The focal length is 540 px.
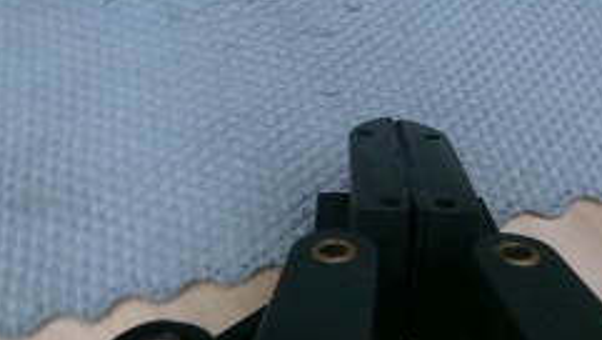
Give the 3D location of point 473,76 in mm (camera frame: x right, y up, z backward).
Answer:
(44, 24, -133)

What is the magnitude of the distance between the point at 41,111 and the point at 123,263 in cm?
5.4

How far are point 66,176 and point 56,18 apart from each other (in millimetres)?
61

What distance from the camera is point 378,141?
0.335 feet

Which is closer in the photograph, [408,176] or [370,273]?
[370,273]

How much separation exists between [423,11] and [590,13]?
0.149ft

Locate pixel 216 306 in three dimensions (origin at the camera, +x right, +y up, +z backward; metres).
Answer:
(-0.015, -0.025, -0.101)

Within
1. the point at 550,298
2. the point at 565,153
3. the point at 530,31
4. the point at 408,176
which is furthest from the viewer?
the point at 530,31

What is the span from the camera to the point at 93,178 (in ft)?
0.404

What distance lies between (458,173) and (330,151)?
4.0 cm

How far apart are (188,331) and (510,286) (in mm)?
38

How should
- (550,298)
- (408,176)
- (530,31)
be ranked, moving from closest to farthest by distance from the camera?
(550,298) < (408,176) < (530,31)

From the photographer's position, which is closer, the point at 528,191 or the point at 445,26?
the point at 528,191

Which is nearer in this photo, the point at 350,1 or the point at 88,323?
the point at 88,323

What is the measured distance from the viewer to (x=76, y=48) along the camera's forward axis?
153 millimetres

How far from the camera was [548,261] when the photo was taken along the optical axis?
0.069m

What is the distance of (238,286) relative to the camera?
4.06 inches

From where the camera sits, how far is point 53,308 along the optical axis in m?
0.104

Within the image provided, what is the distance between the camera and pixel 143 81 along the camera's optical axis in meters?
0.143

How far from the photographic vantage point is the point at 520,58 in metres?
0.134

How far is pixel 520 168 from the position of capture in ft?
0.369

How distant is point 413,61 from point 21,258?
0.325 feet

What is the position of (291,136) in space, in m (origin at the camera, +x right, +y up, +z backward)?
(-0.002, 0.008, -0.127)
